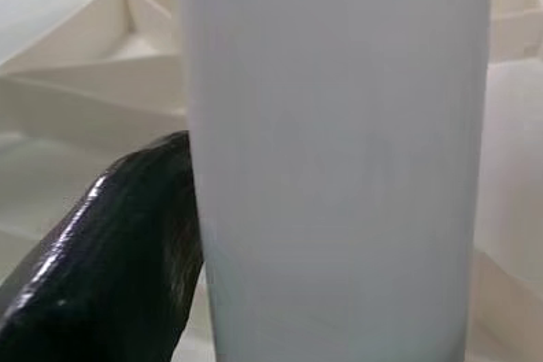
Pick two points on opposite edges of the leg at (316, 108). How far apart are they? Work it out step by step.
Real size ~ 3.6 cm
Opposite edges: (189, 108), (483, 108)
Size in the image = 483 - 189 = 294 px
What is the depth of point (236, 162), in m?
0.063
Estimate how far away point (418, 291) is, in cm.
6.8
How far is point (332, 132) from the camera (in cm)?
6.0
